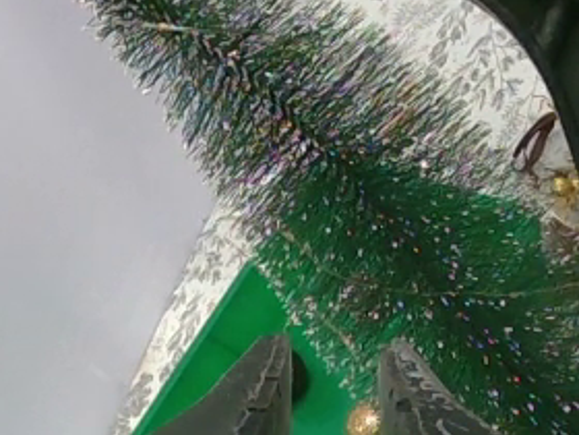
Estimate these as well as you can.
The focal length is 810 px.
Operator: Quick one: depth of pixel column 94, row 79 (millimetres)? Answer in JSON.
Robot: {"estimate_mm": 805}
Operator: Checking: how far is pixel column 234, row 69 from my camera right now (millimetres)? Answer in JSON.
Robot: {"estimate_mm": 282}
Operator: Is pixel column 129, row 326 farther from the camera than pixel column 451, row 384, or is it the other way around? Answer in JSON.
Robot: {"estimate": "pixel column 129, row 326"}
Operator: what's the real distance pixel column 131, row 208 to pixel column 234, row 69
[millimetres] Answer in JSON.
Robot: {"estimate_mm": 566}
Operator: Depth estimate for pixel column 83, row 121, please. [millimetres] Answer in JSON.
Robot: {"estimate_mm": 796}
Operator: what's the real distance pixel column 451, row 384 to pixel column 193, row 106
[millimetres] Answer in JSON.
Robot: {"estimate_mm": 137}
